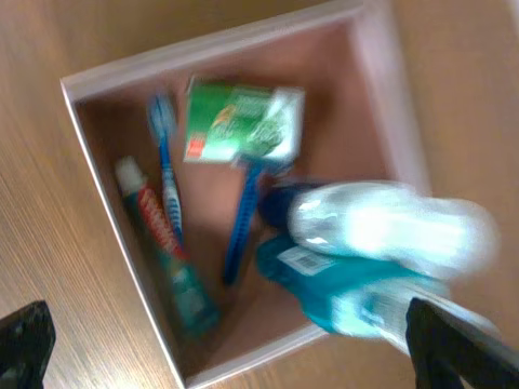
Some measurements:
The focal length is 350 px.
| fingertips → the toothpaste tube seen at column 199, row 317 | 19.6 cm. |
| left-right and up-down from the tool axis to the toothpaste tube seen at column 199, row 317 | 1.9 cm left / 13.4 cm down. |
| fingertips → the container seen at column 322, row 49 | 24.8 cm. |
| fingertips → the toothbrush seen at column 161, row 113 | 19.5 cm. |
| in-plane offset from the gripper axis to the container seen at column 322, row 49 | 7.8 cm right / 6.0 cm up. |
